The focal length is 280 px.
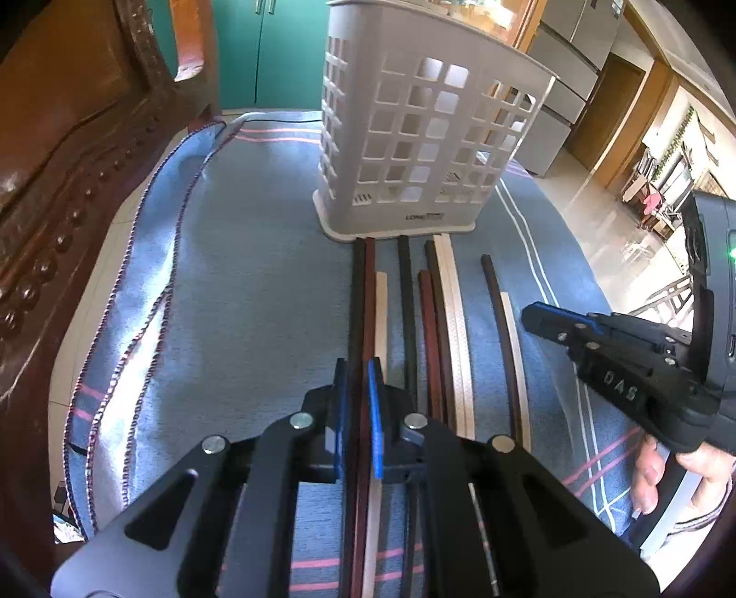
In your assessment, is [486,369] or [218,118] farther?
[218,118]

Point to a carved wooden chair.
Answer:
(69, 184)

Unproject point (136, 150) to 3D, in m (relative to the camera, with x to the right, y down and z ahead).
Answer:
(-0.122, -0.081, 0.105)

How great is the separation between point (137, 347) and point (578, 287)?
0.34 meters

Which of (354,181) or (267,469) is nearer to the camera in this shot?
(267,469)

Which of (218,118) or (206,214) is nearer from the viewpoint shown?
(206,214)

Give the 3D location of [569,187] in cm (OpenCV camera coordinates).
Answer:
(185.1, -94.9, 180.1)

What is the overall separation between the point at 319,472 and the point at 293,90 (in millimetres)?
1584

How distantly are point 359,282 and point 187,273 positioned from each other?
0.346ft

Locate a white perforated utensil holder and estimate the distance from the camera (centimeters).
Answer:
(414, 138), 13.9 centimeters

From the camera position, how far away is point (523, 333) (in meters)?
0.17

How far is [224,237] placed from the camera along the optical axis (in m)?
0.17

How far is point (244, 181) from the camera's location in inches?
7.71

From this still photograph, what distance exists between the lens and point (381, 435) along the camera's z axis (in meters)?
0.07

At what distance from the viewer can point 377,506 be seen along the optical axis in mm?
105

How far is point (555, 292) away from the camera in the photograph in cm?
20.6

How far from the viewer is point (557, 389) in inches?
6.01

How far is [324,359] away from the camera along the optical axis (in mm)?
144

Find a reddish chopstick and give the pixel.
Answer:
(361, 295)

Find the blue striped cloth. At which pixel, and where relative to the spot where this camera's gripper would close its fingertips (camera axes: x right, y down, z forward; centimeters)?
(230, 299), offset (-7.0, -3.3, 1.7)

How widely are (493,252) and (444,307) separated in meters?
0.09
